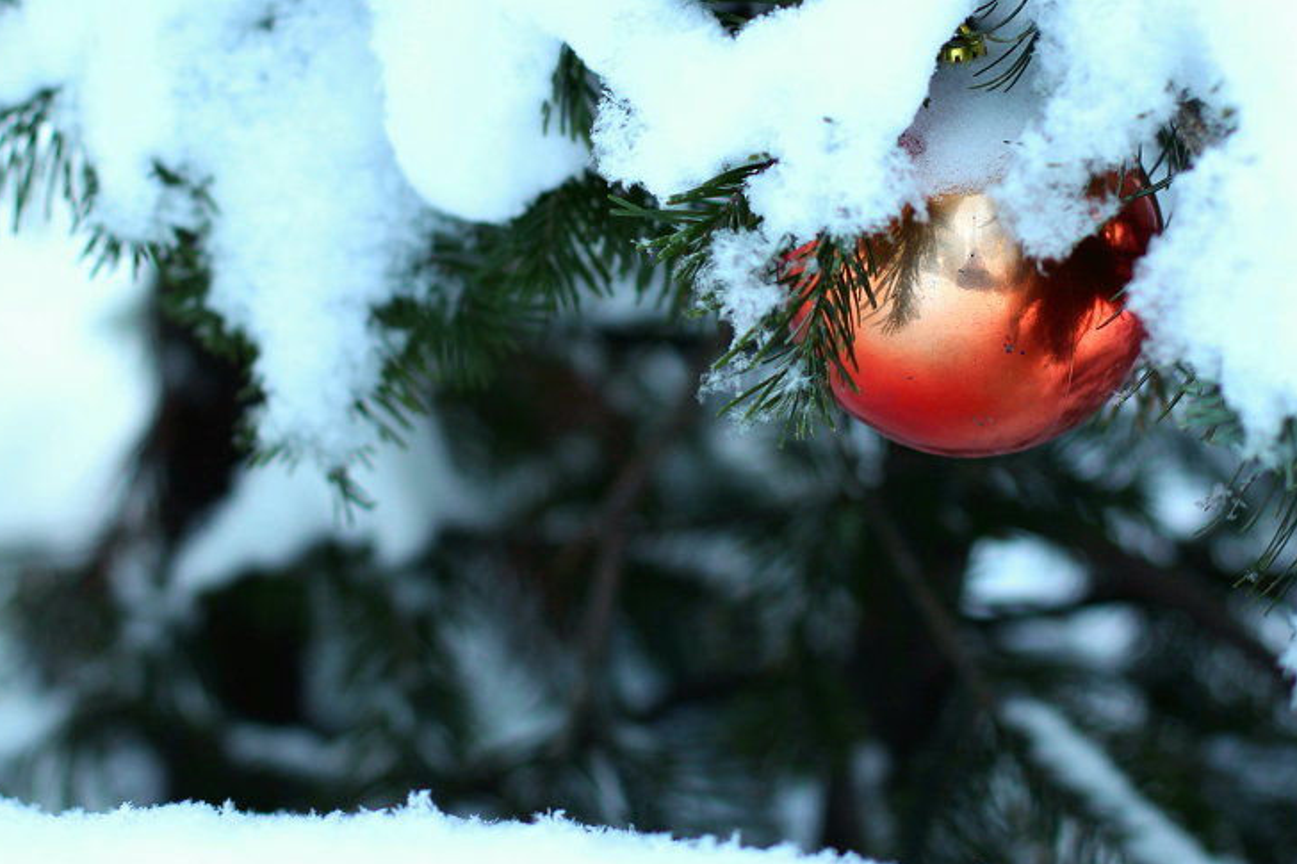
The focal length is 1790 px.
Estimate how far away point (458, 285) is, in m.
0.43
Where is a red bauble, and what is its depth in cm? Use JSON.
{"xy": [993, 328], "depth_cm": 33.9}
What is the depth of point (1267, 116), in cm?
31.9
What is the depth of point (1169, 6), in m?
0.33
